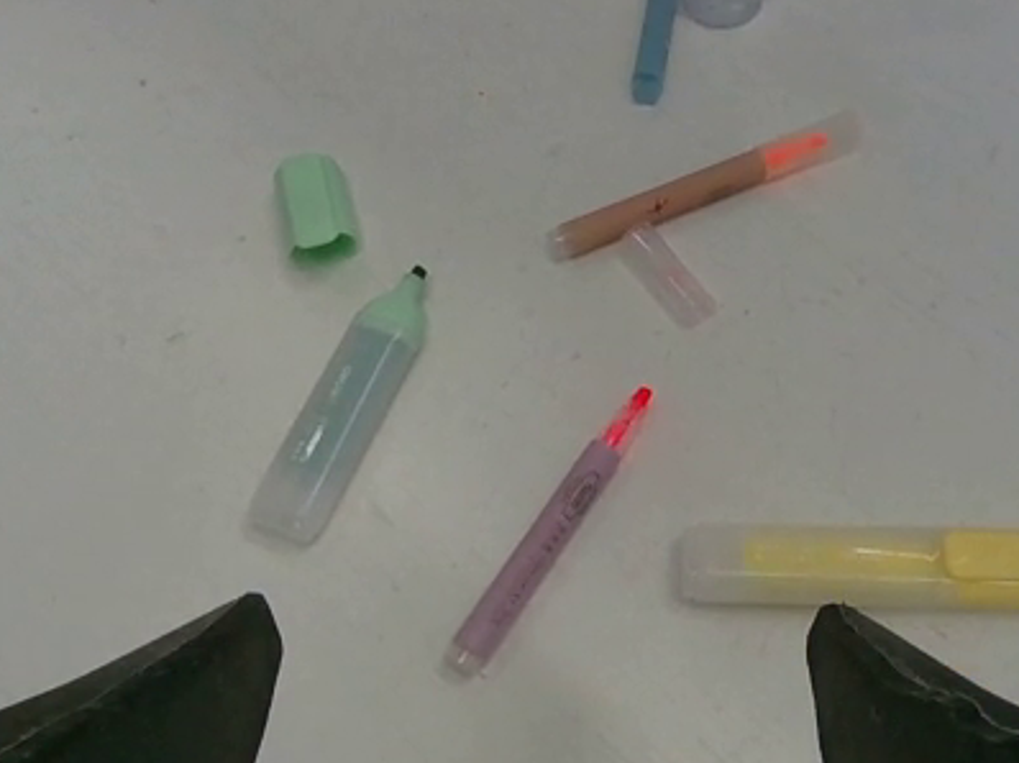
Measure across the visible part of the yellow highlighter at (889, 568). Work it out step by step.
True span ~ 2.4 cm
Endpoints: (889, 606), (890, 527)
Span in pixels = sqrt((890 - 889)**2 + (606 - 527)**2) = 79 px
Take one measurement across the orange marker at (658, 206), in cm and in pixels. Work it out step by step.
True span ~ 12.0 cm
Endpoints: (548, 251), (855, 128)
Span in pixels = sqrt((855 - 548)**2 + (251 - 128)**2) = 331 px
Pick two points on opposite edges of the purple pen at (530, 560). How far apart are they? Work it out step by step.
True span ~ 10.7 cm
Endpoints: (456, 672), (647, 387)
Span in pixels = sqrt((647 - 456)**2 + (672 - 387)**2) = 343 px
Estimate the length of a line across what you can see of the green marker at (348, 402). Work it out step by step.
True span ~ 2.3 cm
Endpoints: (316, 385), (379, 419)
Span in pixels = sqrt((379 - 316)**2 + (419 - 385)**2) = 72 px
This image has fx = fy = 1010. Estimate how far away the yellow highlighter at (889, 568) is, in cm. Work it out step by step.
Depth = focal length * true span / span in pixels = 1010 * 2.4 / 79 = 30.7 cm
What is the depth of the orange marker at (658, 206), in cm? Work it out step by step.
Depth = focal length * true span / span in pixels = 1010 * 12.0 / 331 = 36.6 cm
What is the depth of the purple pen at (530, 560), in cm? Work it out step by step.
Depth = focal length * true span / span in pixels = 1010 * 10.7 / 343 = 31.5 cm
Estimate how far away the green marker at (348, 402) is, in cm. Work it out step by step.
Depth = focal length * true span / span in pixels = 1010 * 2.3 / 72 = 32.3 cm
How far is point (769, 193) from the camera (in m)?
0.355
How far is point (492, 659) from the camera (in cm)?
29.3
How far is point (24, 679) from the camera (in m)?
0.298
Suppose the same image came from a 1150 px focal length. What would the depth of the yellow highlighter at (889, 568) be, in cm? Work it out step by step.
Depth = focal length * true span / span in pixels = 1150 * 2.4 / 79 = 34.9 cm
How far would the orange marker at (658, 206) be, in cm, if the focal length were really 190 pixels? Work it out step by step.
Depth = focal length * true span / span in pixels = 190 * 12.0 / 331 = 6.9 cm
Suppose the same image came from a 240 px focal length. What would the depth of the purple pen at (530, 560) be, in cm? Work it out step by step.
Depth = focal length * true span / span in pixels = 240 * 10.7 / 343 = 7.5 cm
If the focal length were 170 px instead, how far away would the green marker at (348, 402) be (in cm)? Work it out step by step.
Depth = focal length * true span / span in pixels = 170 * 2.3 / 72 = 5.4 cm
